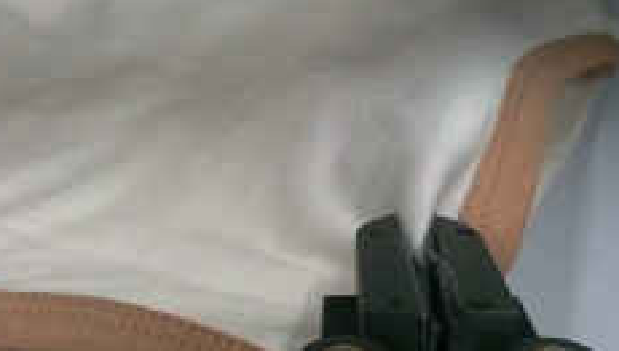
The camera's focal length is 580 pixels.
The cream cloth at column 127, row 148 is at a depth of 200 mm.
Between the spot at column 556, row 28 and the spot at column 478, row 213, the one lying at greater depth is the spot at column 556, row 28.
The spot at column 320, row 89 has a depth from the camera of 194 mm.
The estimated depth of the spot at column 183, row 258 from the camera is 169 mm.
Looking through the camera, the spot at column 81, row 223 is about 183 mm away.
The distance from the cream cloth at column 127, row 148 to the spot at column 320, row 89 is 67 mm.
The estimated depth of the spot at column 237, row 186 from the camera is 182 mm.
